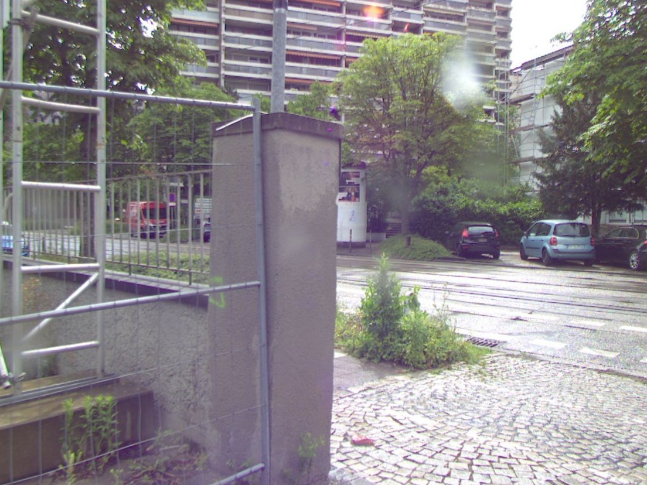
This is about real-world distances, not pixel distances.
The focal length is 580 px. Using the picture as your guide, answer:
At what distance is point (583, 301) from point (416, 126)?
15696 millimetres

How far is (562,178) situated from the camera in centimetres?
2631

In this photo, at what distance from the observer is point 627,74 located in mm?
17155

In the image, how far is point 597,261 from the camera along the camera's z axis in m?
21.4

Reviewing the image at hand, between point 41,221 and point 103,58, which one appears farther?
point 41,221

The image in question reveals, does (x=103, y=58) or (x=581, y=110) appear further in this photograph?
(x=581, y=110)

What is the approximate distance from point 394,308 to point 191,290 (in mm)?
3555

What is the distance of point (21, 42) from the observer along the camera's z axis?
3458 millimetres

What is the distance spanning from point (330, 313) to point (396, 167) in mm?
19503

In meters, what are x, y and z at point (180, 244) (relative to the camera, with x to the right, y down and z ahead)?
(-1.00, 0.01, 4.06)

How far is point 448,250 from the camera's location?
2335 centimetres

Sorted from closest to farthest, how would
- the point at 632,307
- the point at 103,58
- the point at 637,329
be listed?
the point at 103,58
the point at 637,329
the point at 632,307

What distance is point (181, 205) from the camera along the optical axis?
154 inches

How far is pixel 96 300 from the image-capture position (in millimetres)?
4588

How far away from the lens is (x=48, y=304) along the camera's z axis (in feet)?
17.0

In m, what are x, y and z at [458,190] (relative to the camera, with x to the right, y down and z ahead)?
(7.67, -2.88, 33.16)

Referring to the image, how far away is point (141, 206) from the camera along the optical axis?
14.4ft

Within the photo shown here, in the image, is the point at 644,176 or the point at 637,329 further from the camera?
the point at 644,176

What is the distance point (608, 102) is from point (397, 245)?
9785mm

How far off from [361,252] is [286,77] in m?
23.2

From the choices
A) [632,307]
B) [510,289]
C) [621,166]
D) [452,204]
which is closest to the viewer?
[632,307]

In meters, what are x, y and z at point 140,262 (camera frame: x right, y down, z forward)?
(-1.38, 0.14, 4.39)

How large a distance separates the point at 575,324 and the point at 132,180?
7326mm
